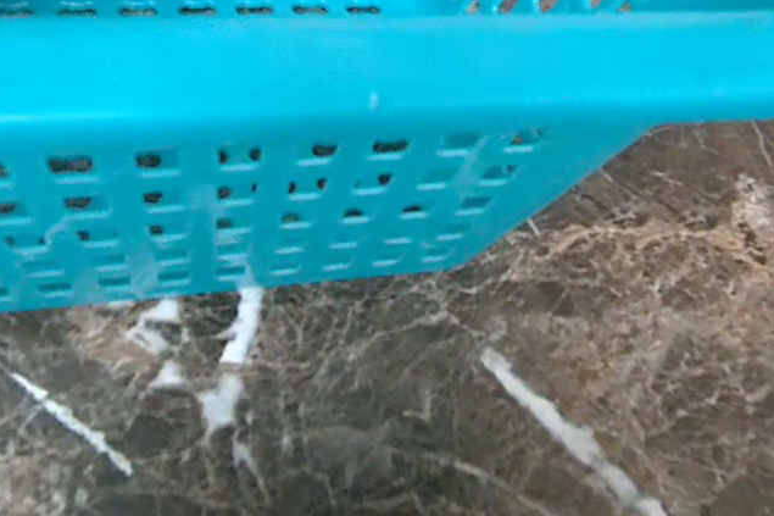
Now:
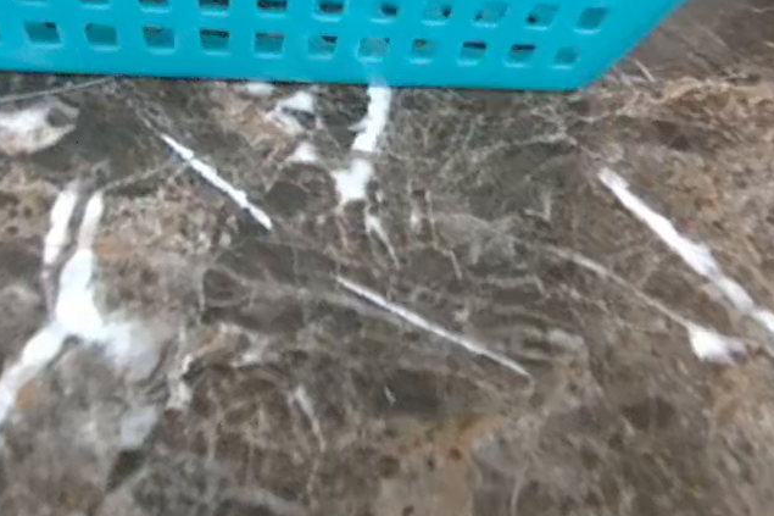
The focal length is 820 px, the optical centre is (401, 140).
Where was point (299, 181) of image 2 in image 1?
[162, 410]
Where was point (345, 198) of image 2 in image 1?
[212, 425]
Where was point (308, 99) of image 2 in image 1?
[174, 306]
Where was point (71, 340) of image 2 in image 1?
out of view
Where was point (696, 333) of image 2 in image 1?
out of view
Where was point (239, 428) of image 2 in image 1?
out of view
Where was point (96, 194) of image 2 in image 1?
out of view
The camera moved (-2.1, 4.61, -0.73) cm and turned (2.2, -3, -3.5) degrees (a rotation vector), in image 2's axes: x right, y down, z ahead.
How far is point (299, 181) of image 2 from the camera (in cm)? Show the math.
Match in image 1: (162, 410)
Lens distortion: small, but non-square pixels can throw off triangulation
Depth ≈ 17.1 cm
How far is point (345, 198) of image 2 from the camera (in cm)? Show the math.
Match in image 1: (212, 425)
Lens distortion: small, but non-square pixels can throw off triangulation
Depth ≈ 17.1 cm
